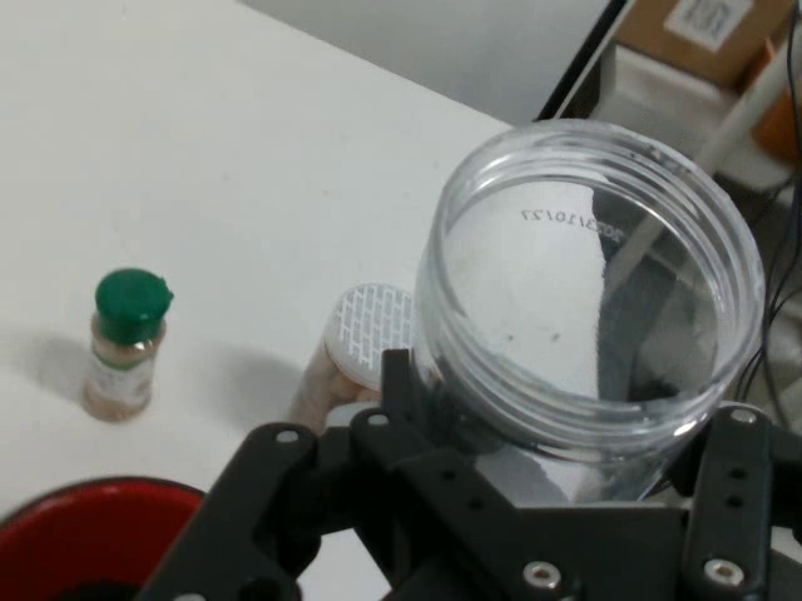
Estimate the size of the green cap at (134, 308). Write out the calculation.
Physical span: about 4.0 cm
Endpoints: (134, 268), (134, 343)
Span in the image = 343 - 268 = 75 px
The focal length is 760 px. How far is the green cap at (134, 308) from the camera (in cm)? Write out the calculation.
Distance from the camera = focal length * physical span / span in the image = 760 * 4.0 / 75 = 40.5 cm
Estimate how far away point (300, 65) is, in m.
0.751
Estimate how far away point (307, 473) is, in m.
0.135
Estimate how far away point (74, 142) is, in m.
0.583
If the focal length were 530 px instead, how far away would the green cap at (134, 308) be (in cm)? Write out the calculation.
Distance from the camera = focal length * physical span / span in the image = 530 * 4.0 / 75 = 28.3 cm
